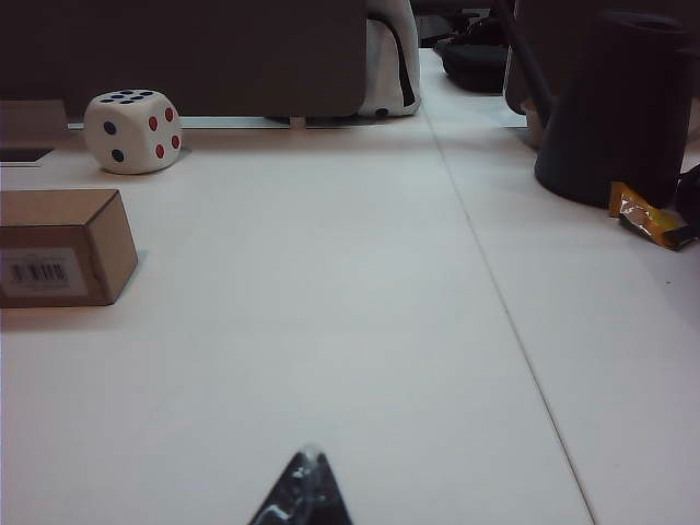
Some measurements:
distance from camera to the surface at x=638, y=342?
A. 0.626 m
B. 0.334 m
B. 0.334 m
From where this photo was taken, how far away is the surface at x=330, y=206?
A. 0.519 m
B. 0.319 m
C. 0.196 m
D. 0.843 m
A. 0.519 m
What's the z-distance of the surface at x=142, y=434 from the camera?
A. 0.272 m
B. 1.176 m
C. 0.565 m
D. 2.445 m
A. 0.272 m
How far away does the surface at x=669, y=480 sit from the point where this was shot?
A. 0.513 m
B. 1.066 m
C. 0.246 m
C. 0.246 m
